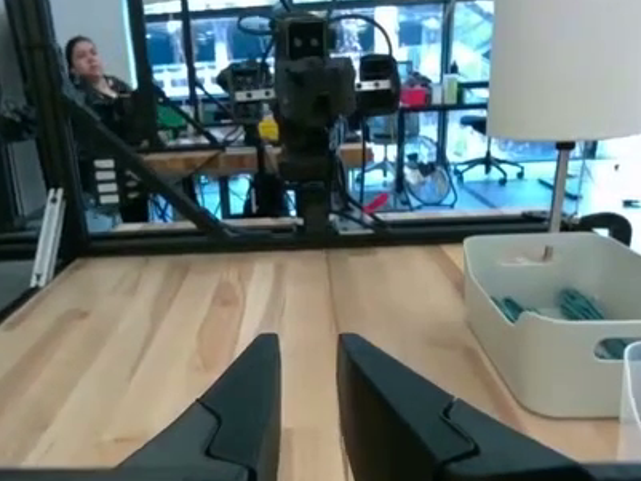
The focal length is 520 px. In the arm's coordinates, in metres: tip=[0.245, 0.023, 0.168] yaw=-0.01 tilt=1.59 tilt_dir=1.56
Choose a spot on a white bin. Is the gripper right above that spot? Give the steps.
White bin: at (539, 347)
Going straight down, the gripper lands: below the picture
Error right in the picture ≈ 0.165 m
Error up in the picture ≈ 0.227 m
Picture right, in the arm's axes = (cos(yaw), sin(yaw)) = (cos(-0.01), sin(-0.01)) = (1.000, -0.010)
Picture up, in the arm's axes = (-sin(yaw), cos(yaw)) = (0.010, 1.000)
Move = error right × picture right + error up × picture up = 0.165 × (1.000, -0.010) + 0.227 × (0.010, 1.000) = (0.167, 0.225) m
Target = tip + move = (0.245, 0.023) + (0.167, 0.225) = (0.412, 0.248) m
Length of the move = √(0.167² + 0.225²) = 0.280 m
Lined up (within 0.02 m)? 0.280 ≥ 0.02, so no
